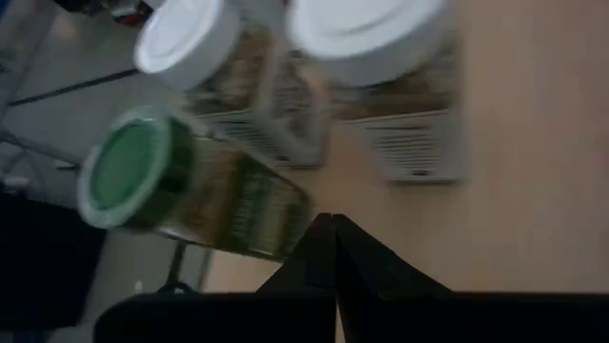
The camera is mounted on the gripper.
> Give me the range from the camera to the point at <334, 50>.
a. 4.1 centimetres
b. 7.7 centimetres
b. 7.7 centimetres
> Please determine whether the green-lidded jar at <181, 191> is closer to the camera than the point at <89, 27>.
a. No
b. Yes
b. Yes
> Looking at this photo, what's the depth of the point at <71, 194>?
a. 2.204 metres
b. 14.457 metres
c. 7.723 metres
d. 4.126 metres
a. 2.204 metres
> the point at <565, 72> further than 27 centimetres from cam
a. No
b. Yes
a. No
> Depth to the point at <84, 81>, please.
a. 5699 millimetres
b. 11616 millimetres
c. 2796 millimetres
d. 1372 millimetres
c. 2796 millimetres
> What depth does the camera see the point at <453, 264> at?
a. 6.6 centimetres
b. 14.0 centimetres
b. 14.0 centimetres
